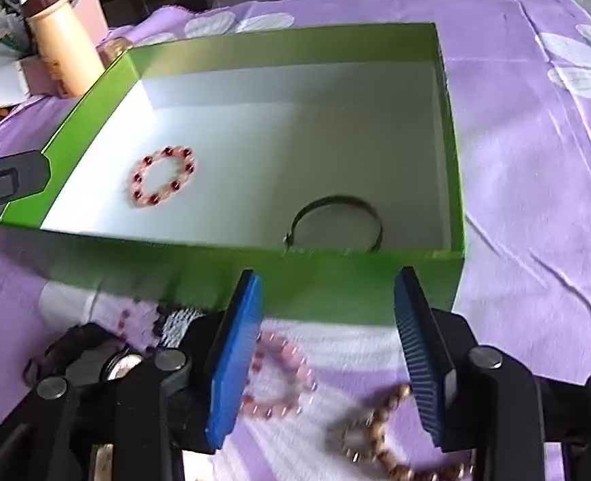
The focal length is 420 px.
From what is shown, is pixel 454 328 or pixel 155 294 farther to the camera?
pixel 155 294

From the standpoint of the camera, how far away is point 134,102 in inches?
14.37

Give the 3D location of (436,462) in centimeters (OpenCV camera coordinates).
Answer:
(6.5, 11.2, 17.6)

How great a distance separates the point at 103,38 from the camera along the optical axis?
561 millimetres

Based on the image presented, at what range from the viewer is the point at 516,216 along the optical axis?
0.807 feet

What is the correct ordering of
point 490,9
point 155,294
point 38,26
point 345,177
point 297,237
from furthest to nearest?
point 490,9, point 38,26, point 345,177, point 297,237, point 155,294

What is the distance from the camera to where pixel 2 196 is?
14.3cm

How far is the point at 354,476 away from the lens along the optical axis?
181 millimetres

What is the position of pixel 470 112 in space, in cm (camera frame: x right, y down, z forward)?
(14.5, -10.3, 31.1)

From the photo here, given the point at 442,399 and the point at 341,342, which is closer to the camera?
the point at 442,399

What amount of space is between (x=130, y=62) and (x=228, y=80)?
0.100 metres

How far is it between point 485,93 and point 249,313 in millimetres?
313

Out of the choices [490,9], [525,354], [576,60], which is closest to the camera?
[525,354]

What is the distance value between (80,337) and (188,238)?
0.338ft

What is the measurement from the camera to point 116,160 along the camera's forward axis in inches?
13.77

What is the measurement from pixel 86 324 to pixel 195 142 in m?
0.184

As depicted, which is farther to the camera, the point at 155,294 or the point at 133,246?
the point at 155,294

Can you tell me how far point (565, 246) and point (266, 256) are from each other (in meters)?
0.187

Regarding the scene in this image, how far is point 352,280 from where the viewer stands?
0.606 ft

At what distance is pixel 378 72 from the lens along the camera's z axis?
1.031 ft

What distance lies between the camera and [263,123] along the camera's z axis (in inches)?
13.67

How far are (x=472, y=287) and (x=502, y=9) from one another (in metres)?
0.393

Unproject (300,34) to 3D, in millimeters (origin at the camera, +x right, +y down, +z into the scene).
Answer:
(2, -161, 300)
